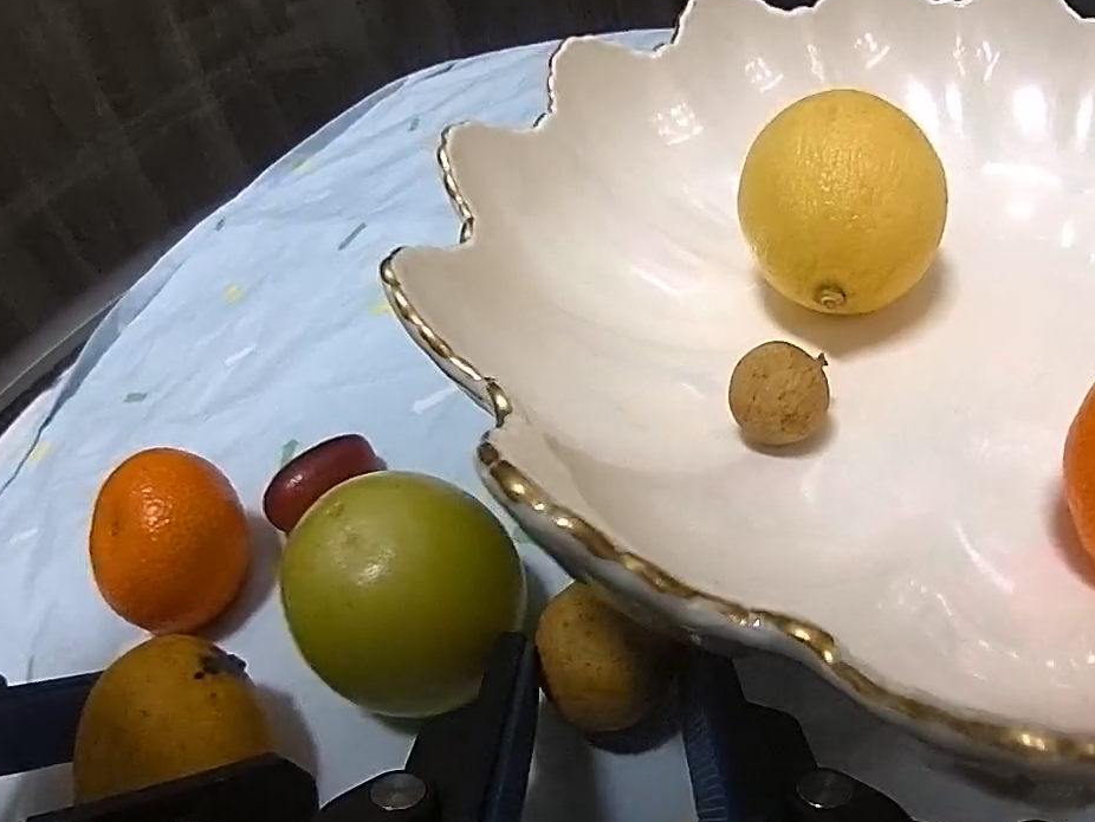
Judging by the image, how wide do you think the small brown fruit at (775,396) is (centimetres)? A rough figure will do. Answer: 2 cm.
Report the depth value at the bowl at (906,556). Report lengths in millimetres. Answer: 130 mm.
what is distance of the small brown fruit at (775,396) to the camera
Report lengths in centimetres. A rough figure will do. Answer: 15 cm.
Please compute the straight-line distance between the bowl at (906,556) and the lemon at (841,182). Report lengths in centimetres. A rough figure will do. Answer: 8 cm.
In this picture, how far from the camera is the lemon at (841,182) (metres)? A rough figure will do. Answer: 0.15 m.
